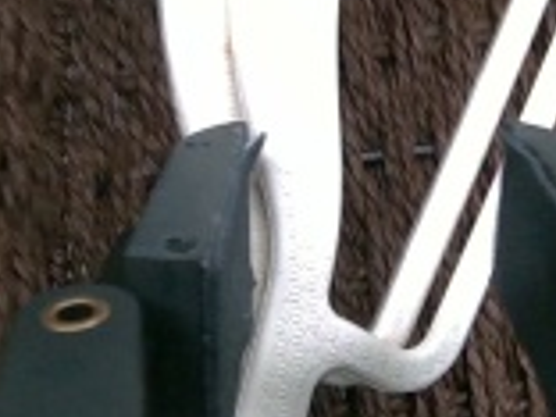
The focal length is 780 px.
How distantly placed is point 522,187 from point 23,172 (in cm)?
10.0

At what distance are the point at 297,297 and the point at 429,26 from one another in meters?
0.103

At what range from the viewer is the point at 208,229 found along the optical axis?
7.6cm

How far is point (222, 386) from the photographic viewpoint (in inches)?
3.07

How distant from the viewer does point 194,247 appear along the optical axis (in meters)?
0.073

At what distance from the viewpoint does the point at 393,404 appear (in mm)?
165

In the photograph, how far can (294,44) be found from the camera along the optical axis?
0.350 feet

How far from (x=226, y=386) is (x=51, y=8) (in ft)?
0.427

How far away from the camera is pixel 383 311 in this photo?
0.165 meters

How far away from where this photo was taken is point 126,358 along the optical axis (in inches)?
2.53

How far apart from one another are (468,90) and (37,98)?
9.6cm

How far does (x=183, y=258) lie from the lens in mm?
71

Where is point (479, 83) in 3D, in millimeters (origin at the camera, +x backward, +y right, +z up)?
(-175, 46, 29)

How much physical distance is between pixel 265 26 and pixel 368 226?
72 mm

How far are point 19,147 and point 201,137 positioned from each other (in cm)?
7.2

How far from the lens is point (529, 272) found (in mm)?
93

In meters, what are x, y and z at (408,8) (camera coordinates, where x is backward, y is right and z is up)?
(-0.180, 0.031, 0.048)

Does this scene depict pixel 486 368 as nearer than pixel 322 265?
No

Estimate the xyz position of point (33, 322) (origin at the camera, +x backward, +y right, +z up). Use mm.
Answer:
(-69, -21, -10)

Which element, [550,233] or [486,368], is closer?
[550,233]

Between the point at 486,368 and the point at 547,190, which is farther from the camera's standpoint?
the point at 486,368
